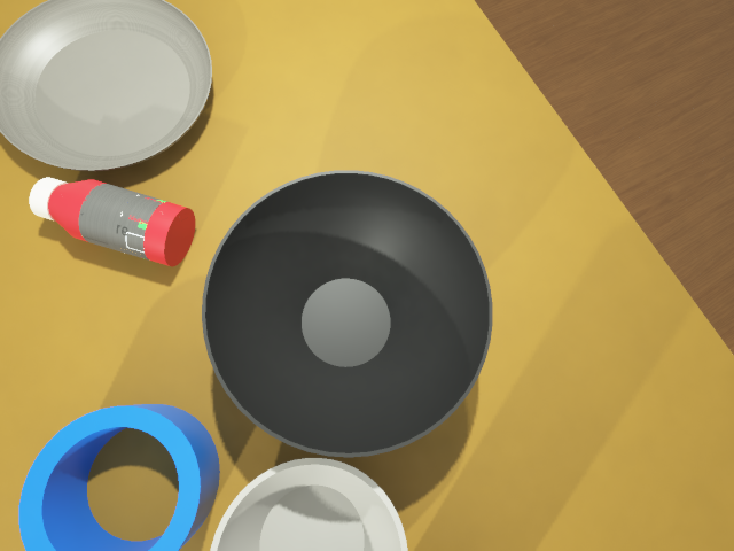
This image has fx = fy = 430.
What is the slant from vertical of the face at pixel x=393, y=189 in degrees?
12
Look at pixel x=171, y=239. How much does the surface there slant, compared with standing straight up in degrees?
1
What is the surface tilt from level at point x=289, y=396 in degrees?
55
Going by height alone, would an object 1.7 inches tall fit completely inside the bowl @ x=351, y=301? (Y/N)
Y.
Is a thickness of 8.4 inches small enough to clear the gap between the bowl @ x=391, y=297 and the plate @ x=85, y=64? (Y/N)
N.
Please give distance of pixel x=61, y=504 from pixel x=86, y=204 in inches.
7.6
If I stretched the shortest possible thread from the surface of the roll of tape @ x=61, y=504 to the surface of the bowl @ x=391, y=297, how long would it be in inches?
1.8
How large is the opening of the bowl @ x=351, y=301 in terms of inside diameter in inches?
6.7
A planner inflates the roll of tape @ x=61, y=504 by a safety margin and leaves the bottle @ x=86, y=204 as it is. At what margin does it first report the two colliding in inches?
3.8
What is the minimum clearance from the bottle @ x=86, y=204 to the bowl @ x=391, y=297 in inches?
2.2
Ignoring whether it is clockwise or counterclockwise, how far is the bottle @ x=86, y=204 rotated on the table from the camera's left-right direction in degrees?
16
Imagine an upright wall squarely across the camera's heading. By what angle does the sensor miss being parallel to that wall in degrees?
74
